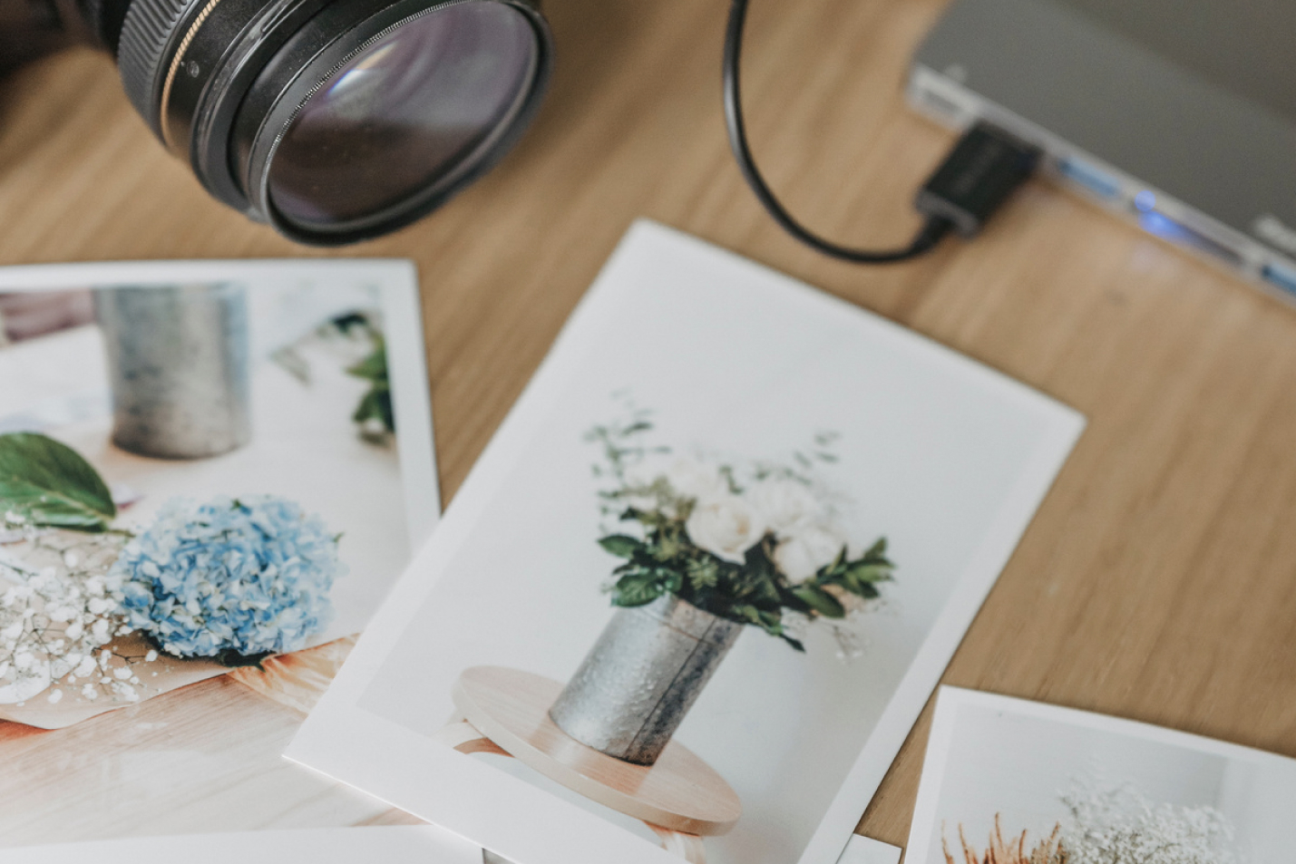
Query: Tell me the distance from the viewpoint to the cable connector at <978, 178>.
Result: About 32.9 centimeters.
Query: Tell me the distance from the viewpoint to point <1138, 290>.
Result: About 33.1 centimeters.
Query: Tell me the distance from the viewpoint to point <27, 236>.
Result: About 32.4 centimeters.
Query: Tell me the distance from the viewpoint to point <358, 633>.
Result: About 29.5 centimeters.
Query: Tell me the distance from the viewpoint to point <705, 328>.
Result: About 32.4 centimeters.
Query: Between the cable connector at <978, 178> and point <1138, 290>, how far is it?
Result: About 4.4 centimeters.
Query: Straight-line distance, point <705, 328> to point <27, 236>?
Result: About 14.9 centimeters.
